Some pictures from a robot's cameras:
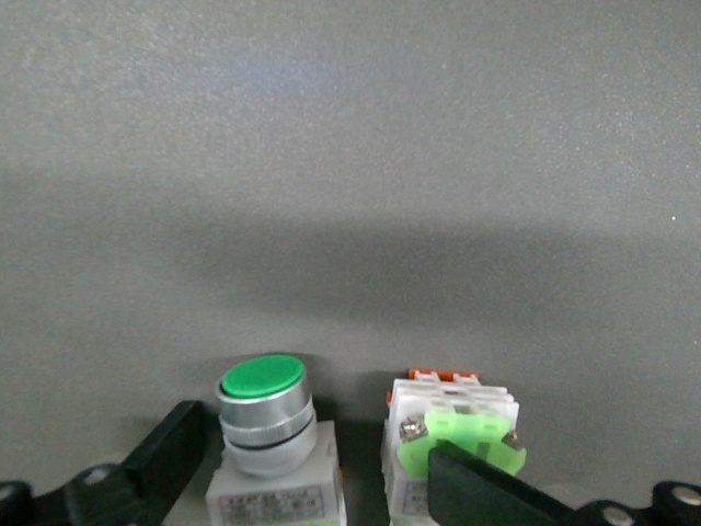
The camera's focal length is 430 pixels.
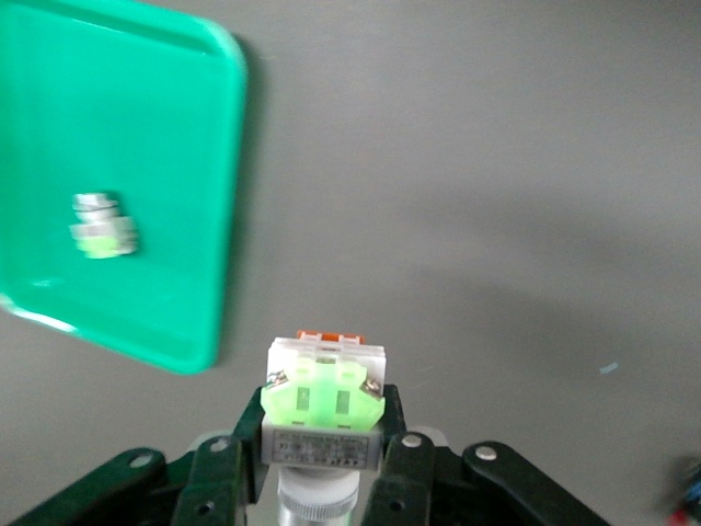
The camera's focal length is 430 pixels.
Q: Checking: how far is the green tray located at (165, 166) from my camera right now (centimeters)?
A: 38.9 cm
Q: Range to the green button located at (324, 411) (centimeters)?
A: 12.8 cm
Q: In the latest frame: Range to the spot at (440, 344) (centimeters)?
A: 39.4 cm
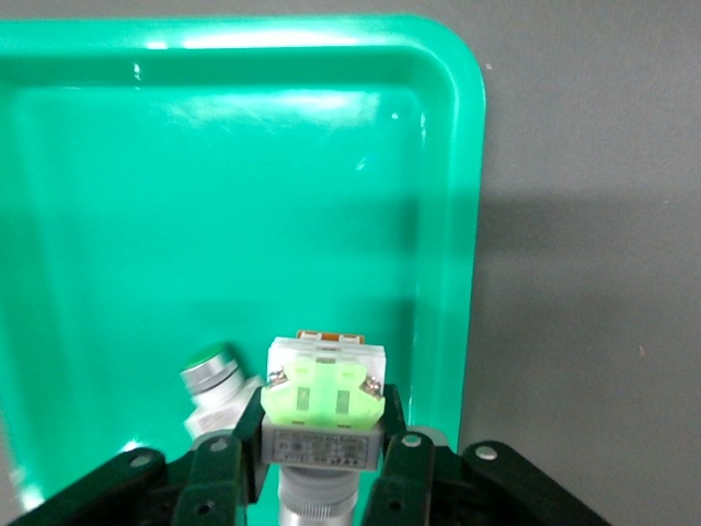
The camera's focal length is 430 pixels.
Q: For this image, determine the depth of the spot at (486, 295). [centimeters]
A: 23.5 cm
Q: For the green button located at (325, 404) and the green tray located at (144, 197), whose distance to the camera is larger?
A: The green tray
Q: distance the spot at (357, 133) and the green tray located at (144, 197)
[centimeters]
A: 12.3 cm
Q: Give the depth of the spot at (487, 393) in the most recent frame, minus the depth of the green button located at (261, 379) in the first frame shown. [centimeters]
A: 13.2 cm
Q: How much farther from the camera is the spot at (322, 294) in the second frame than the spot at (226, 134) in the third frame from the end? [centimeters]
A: 27.7 cm
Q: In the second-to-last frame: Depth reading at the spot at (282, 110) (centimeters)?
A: 34.8 cm
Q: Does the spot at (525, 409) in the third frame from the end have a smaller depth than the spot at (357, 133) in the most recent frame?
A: Yes
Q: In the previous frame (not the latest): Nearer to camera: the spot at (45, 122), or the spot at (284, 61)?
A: The spot at (284, 61)
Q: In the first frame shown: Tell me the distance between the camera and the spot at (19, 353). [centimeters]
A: 13.7 cm
